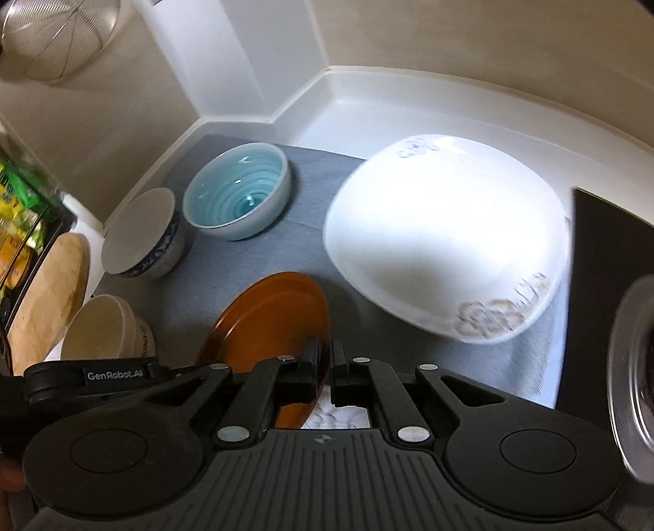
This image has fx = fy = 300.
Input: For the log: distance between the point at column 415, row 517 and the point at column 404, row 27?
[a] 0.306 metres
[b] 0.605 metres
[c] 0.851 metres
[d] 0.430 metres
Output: d
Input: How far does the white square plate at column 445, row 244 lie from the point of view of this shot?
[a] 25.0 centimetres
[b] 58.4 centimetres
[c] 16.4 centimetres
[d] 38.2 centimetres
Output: a
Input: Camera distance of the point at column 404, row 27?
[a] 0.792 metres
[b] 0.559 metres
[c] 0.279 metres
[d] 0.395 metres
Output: c
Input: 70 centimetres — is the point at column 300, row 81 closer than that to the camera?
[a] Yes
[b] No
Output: a
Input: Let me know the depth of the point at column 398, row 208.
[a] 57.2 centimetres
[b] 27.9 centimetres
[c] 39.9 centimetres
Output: b
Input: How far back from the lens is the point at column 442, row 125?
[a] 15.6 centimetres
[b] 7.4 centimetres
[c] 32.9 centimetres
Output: c
